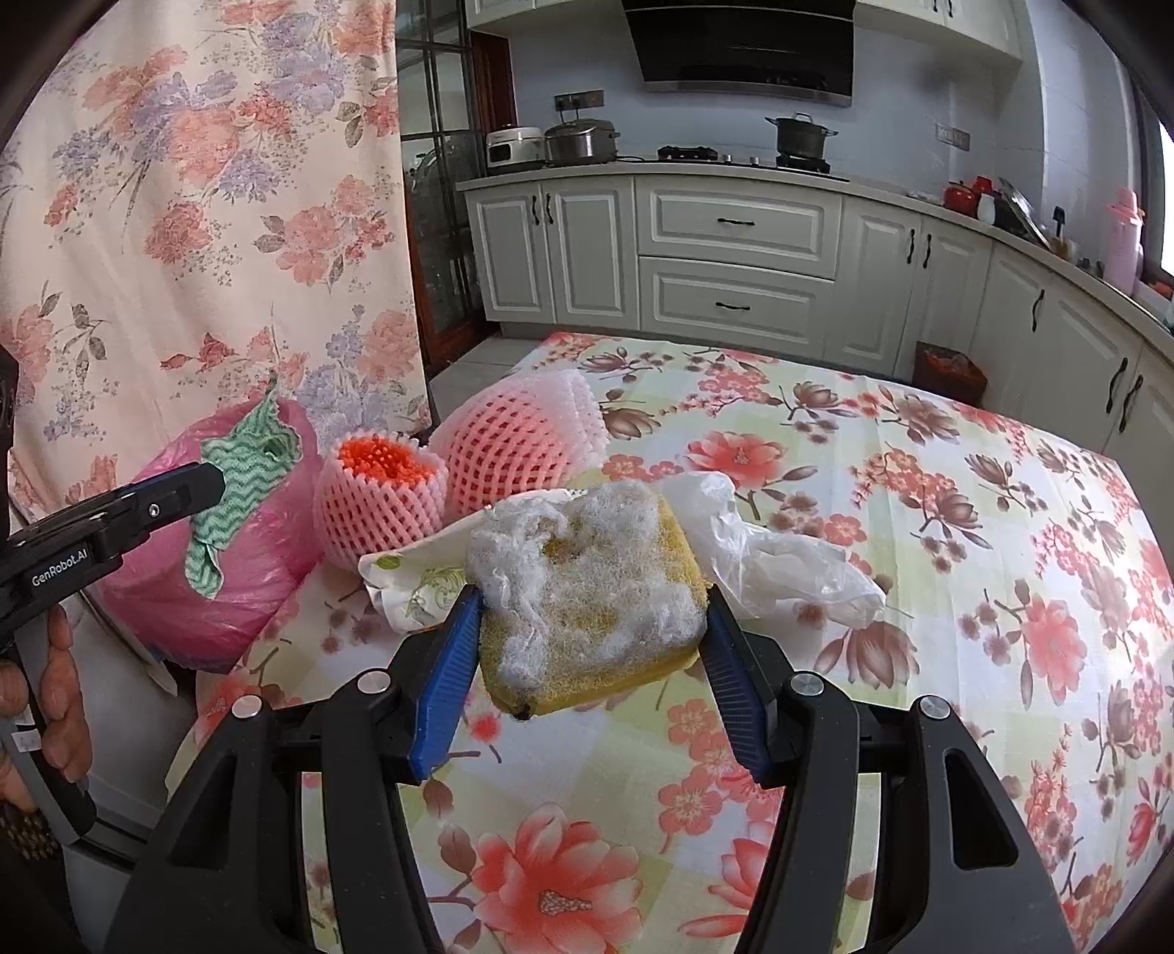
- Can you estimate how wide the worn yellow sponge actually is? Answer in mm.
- 56mm.
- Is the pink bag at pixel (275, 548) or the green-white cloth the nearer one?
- The green-white cloth.
